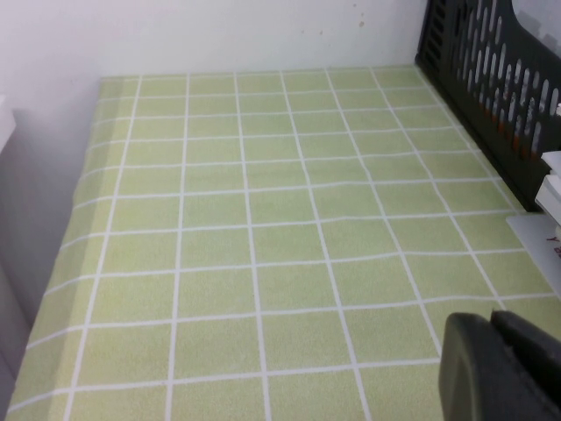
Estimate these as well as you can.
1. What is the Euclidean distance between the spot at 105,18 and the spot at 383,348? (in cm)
roughly 42.1 cm
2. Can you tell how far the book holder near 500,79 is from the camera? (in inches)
roughly 17.0 in
